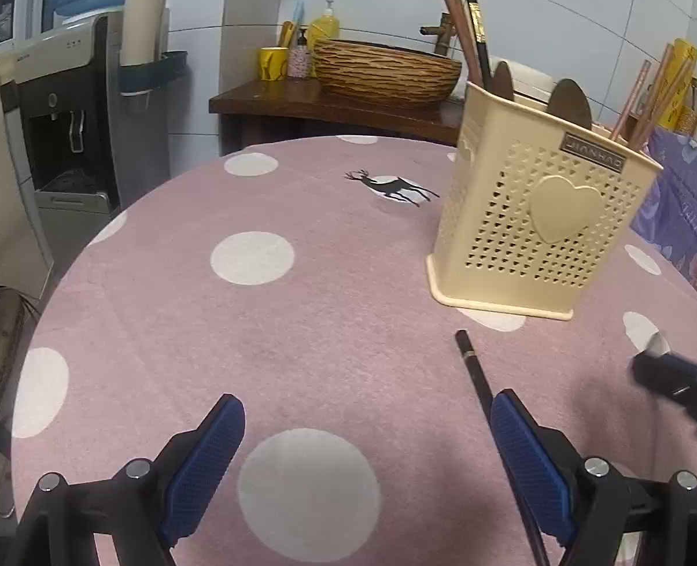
What is the depth value of the point at (228, 84) (cm)?
=> Approx. 79.2 cm
Give me the depth of the point at (144, 80). Report lengths in cm.
=> Approx. 55.8 cm
Let me know the depth of the point at (188, 476). Report lengths in cm.
=> Approx. 7.0 cm
